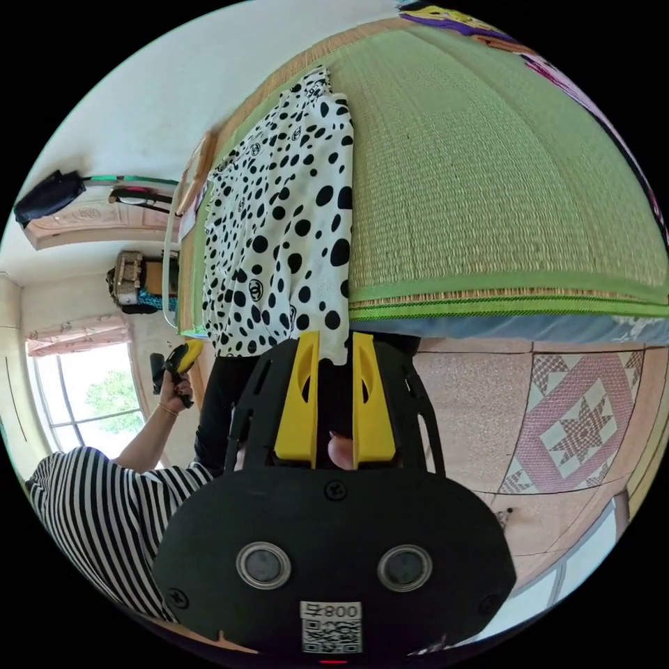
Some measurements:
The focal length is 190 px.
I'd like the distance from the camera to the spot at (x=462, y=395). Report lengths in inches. Its depth is about 24.3 inches.
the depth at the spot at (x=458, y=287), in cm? Estimated at 13.9 centimetres.
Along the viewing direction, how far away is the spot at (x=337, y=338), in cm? Roughly 20.0 centimetres from the viewpoint.
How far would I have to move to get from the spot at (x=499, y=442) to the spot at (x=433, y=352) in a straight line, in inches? I get 17.7 inches.
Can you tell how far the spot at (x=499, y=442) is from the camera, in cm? About 51.6 centimetres from the camera.
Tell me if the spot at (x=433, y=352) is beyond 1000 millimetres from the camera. No
